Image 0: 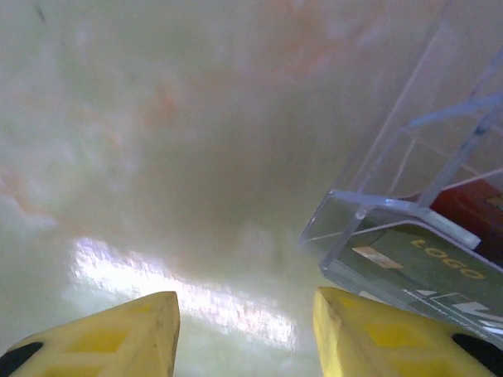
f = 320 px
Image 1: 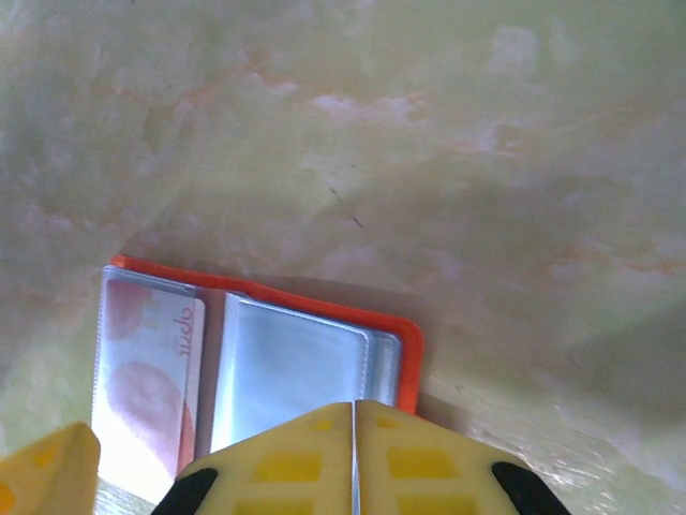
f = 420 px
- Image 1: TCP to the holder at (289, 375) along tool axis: 4.7cm
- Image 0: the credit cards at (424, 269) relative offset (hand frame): right 4.4cm / up 1.8cm / back 0.6cm
